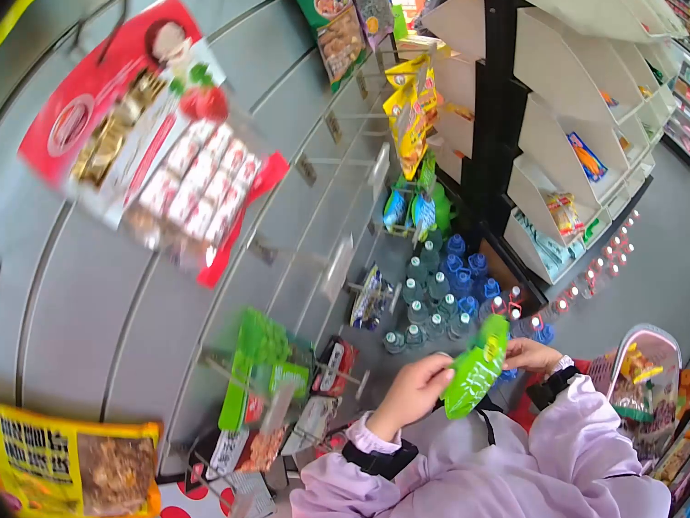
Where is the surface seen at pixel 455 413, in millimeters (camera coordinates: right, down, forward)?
(153, 219, 332)

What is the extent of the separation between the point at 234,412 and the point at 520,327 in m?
1.143

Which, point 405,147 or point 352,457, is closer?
point 352,457

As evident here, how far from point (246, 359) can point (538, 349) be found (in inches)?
18.13

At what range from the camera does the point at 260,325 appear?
358 millimetres

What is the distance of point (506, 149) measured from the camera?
0.638 m

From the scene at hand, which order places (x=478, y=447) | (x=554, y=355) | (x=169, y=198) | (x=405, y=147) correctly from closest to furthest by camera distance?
1. (x=169, y=198)
2. (x=478, y=447)
3. (x=554, y=355)
4. (x=405, y=147)

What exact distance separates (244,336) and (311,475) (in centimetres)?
19.8

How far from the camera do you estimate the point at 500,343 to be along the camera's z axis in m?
0.349

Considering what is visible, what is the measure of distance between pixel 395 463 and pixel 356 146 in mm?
530

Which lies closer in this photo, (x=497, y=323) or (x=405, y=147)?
(x=497, y=323)

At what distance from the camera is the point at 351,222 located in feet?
1.902

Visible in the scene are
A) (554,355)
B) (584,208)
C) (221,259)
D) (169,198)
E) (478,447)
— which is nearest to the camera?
(169,198)

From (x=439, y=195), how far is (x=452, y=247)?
0.778ft

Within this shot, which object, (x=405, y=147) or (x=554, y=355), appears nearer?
(x=554, y=355)

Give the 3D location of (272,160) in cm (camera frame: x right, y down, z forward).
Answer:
(-8.1, -10.9, 29.4)

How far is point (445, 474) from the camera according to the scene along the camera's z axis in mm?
267

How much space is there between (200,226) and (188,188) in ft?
0.118

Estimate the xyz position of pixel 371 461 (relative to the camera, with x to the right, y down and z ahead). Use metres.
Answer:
(0.029, 0.243, 0.273)

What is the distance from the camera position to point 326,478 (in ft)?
0.829

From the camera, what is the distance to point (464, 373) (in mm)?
313

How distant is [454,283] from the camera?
116.7 cm

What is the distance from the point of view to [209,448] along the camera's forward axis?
0.289 meters
